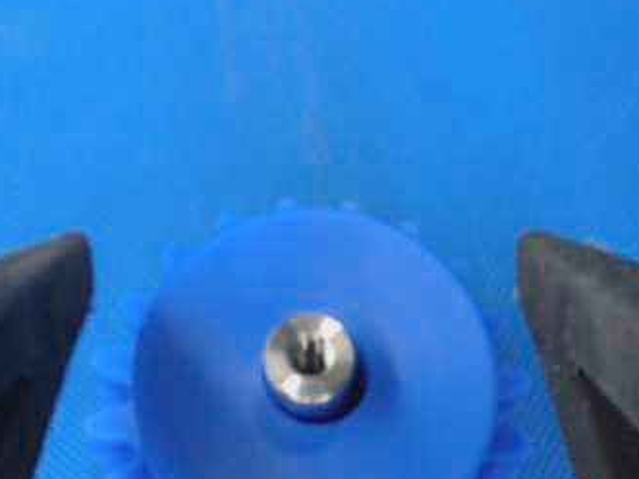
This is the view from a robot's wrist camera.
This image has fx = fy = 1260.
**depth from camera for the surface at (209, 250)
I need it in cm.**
17.1 cm

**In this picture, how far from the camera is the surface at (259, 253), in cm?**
17.1 cm

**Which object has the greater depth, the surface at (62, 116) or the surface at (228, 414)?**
the surface at (62, 116)

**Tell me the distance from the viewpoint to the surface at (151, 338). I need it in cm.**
16.6 cm

